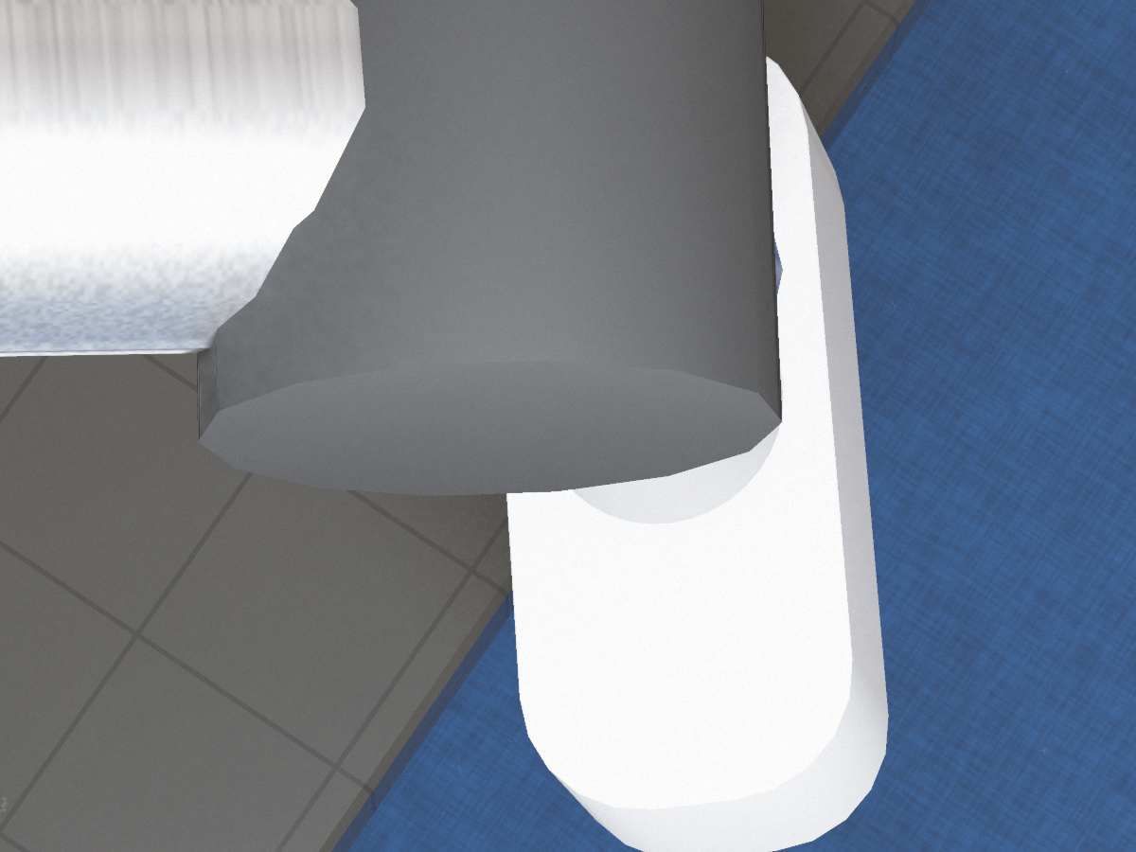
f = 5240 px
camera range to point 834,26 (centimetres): 114.2
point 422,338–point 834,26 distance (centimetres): 45.6
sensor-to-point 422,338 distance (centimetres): 69.9
